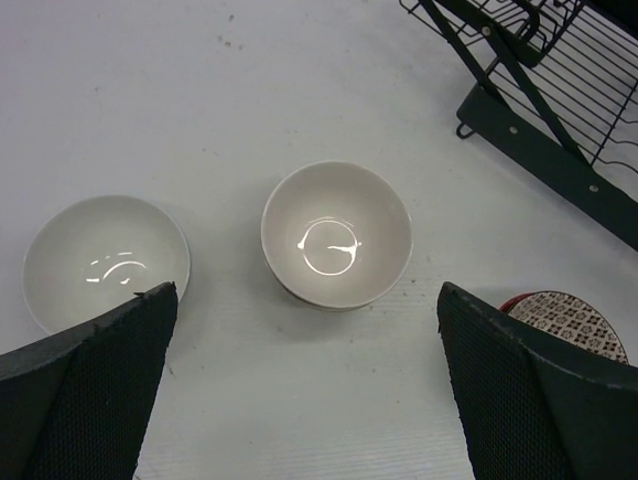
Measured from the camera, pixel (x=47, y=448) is 0.081 meters away.
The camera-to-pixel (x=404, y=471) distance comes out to 0.356 meters.
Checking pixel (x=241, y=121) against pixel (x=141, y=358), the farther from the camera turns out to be pixel (x=241, y=121).
